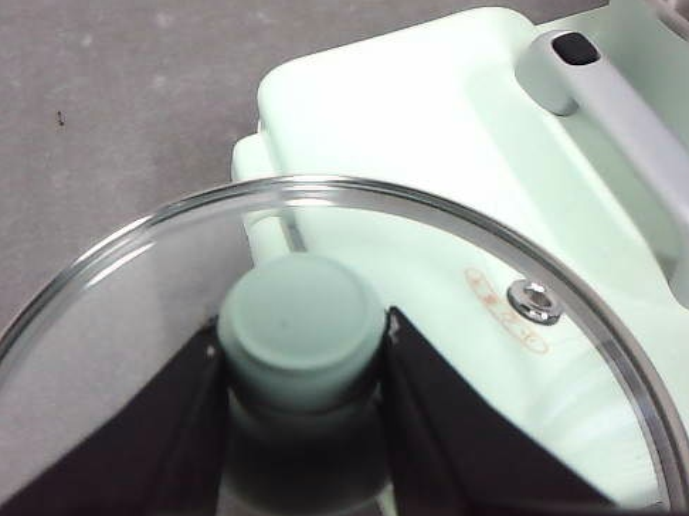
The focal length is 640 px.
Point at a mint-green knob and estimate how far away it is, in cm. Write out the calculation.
Position in the image: (301, 323)
Edges: (272, 408), (323, 256)
Size in pixels = √((323 − 272)² + (408 − 256)²) = 160 px
True size ≈ 2.9 cm
Depth = focal length × true size ÷ size in pixels = 640 × 2.9 ÷ 160 = 11.6 cm
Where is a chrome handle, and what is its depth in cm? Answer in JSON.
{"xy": [676, 203], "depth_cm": 24.9}
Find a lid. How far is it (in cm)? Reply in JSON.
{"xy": [509, 316], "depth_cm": 18.0}
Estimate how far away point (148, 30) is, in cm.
52.8
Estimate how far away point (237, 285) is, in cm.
11.8
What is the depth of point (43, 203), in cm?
43.1
